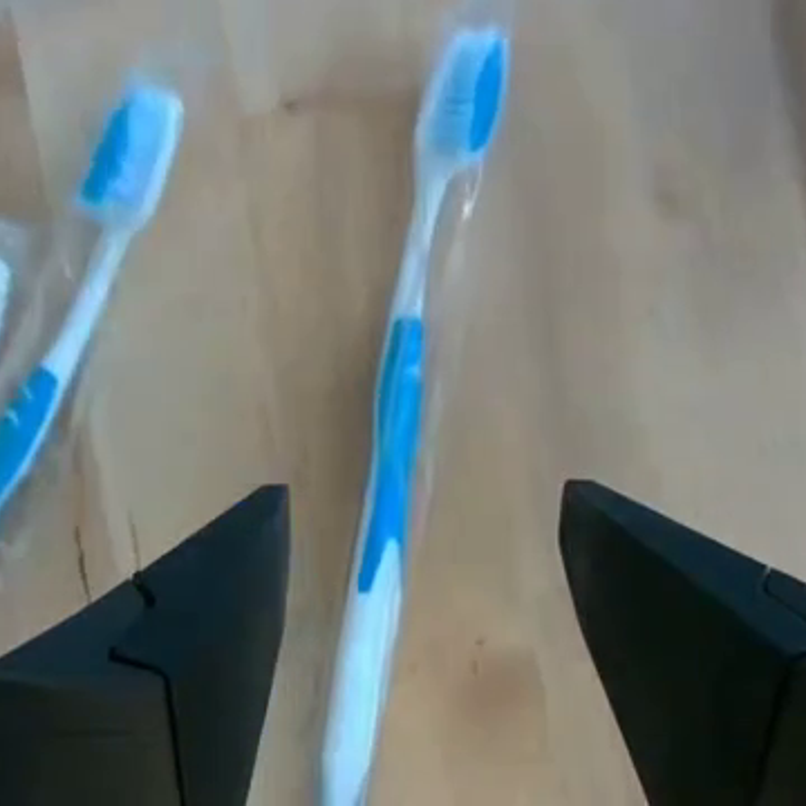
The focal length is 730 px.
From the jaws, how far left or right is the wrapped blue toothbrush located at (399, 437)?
I need to move sideways to line up with the wrapped blue toothbrush located at (399, 437), and the move is 0.5 cm left.

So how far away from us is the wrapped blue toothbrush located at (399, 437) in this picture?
Relative to the camera, the wrapped blue toothbrush located at (399, 437) sits at a depth of 15.8 cm.

